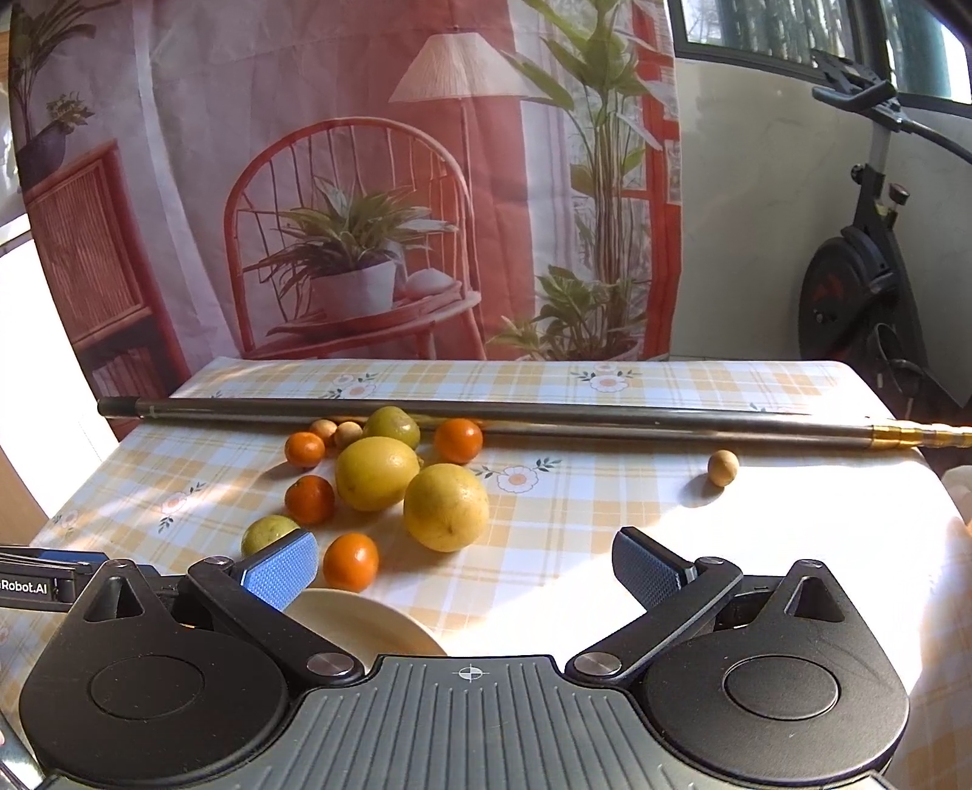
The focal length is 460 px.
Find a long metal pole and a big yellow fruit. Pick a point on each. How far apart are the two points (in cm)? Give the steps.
Long metal pole: at (656, 423), depth ≈ 34.5 cm
Big yellow fruit: at (376, 470), depth ≈ 31.2 cm
Difference across the image ≈ 21.8 cm
Depth difference = 34.5 − 31.2 = 3.3 cm
Total distance = √(difference across the image² + depth difference²) = √(21.8² + 3.3²) = 22.0 cm
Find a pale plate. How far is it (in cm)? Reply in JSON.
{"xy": [369, 629], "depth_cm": 23.6}
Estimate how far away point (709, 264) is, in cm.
115.9
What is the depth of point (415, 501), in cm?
28.3
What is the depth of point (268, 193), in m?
0.578
